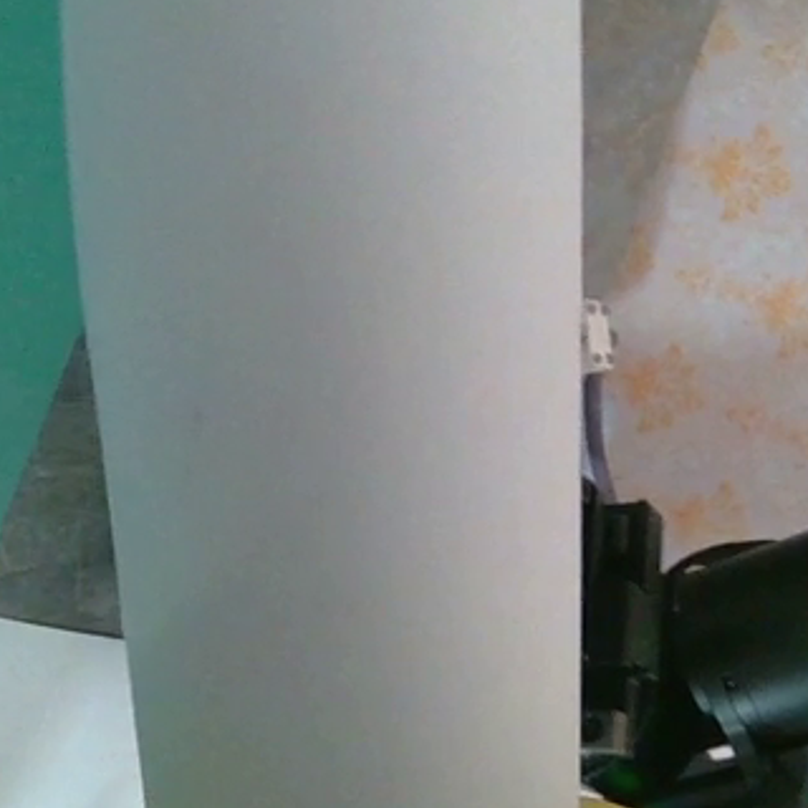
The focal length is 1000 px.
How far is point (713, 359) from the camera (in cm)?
60.5
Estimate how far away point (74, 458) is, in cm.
21.4
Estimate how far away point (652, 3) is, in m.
0.42
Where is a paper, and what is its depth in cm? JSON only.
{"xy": [326, 69], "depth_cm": 4.6}
